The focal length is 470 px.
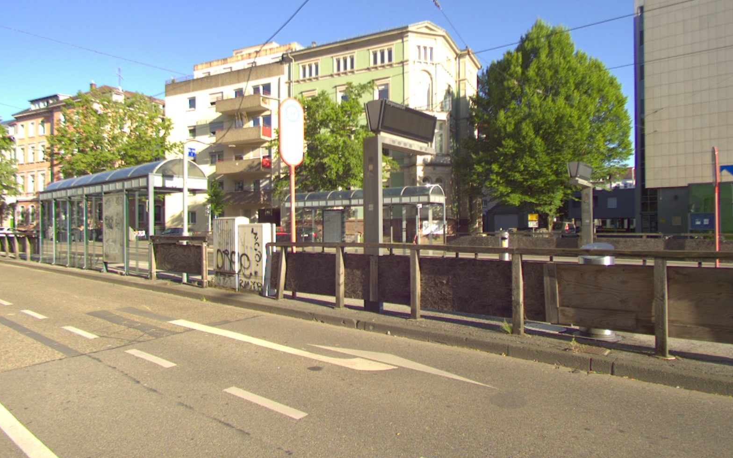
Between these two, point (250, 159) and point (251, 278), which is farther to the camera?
point (250, 159)

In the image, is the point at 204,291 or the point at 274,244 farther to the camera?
the point at 204,291

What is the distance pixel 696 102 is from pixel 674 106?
123 cm

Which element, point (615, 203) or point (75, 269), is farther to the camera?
point (615, 203)

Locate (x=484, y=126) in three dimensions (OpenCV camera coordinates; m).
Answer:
(8.17, -6.96, 32.89)

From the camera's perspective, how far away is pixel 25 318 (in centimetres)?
737

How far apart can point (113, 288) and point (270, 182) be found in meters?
30.8

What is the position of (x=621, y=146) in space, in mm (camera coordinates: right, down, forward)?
(17839, -5665, 33735)

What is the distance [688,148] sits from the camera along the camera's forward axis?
109ft

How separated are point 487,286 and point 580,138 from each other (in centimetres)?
2784

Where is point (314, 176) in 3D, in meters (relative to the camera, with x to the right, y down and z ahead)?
(-3.64, -3.56, 32.22)

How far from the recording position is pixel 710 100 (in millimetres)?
32557

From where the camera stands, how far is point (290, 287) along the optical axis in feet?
26.9

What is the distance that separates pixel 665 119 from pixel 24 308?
127 ft

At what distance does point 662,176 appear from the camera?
112ft

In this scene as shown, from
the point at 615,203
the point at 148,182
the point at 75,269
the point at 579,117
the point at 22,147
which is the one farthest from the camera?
the point at 615,203

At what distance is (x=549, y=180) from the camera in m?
30.3

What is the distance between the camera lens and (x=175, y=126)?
45.9m

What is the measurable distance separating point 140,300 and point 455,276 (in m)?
6.36

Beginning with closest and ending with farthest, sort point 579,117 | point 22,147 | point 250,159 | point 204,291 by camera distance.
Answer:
point 204,291 → point 579,117 → point 250,159 → point 22,147

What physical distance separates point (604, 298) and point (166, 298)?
25.2ft

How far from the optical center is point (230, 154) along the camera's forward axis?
42.9 meters

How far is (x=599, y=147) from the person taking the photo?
29.2m
